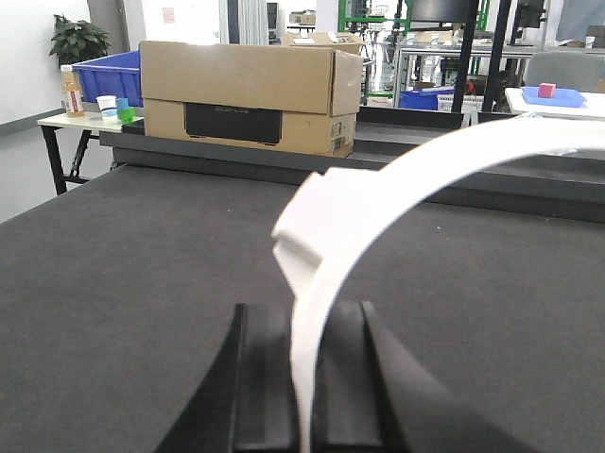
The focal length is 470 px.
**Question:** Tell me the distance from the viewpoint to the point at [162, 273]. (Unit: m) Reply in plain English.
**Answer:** The range from the camera to the point at [162, 273] is 0.705 meters.

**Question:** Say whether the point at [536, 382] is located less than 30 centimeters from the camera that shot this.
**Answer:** no

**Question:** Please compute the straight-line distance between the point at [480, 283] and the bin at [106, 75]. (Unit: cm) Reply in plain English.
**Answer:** The point at [480, 283] and the bin at [106, 75] sit about 159.4 centimeters from each other.

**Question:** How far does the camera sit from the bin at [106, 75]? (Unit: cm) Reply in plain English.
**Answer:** The range from the camera to the bin at [106, 75] is 176.0 centimeters.

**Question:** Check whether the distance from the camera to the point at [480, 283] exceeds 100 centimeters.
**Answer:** no

